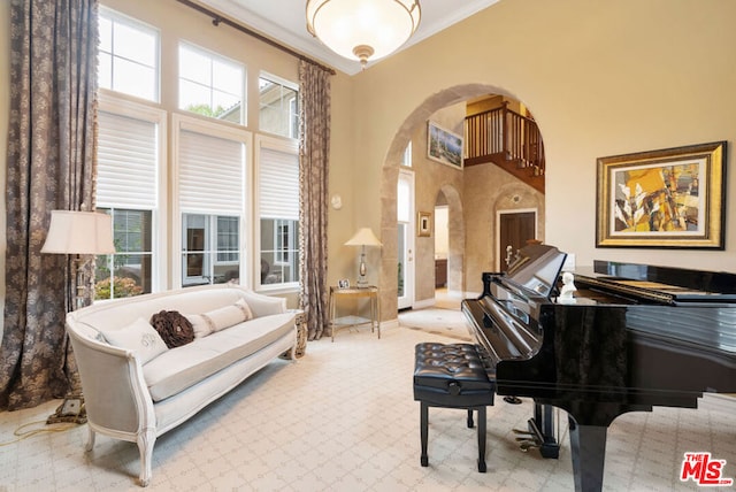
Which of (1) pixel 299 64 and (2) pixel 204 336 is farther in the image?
(1) pixel 299 64

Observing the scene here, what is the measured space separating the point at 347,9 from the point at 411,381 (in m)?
3.00

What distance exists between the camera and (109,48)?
125 inches

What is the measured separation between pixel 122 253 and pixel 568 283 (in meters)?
3.74

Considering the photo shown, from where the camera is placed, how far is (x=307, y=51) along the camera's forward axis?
15.5 feet

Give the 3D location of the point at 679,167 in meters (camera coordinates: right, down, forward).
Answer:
(2.50, -0.63, 2.73)

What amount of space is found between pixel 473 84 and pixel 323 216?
2529 mm

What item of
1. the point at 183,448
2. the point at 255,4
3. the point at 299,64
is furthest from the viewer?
the point at 299,64

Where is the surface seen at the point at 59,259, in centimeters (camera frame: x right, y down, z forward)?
(-253, 11, 278)

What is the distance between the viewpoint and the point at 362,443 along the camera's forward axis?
222 cm

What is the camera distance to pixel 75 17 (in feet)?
9.31

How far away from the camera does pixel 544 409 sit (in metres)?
2.13

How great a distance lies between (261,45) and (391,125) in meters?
1.97

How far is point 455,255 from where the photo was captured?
27.1 feet

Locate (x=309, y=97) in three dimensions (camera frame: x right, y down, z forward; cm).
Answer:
(-79, -203, 462)

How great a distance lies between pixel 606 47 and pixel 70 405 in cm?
527

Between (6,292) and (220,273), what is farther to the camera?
(220,273)

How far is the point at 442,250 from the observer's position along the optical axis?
1030 centimetres

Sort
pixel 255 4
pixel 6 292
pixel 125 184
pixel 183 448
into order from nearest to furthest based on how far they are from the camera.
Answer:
pixel 183 448
pixel 6 292
pixel 125 184
pixel 255 4

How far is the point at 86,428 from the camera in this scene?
2402 mm

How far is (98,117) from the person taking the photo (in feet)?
10.1

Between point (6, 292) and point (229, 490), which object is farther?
point (6, 292)

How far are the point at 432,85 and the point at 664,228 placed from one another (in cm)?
301
